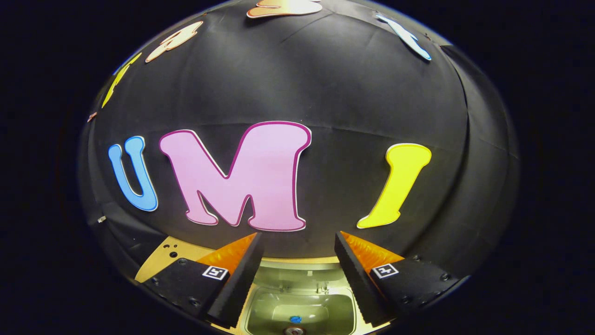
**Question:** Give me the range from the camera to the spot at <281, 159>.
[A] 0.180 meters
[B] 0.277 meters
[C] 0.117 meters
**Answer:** B

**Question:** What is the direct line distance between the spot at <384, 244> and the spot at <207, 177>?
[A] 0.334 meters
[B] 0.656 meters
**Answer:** B

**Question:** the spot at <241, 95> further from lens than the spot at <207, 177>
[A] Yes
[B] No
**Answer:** B

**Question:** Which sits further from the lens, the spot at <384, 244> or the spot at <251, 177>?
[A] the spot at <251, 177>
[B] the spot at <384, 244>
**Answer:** B

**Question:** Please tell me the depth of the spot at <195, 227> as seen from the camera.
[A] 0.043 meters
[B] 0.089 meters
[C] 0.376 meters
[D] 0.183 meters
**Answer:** C

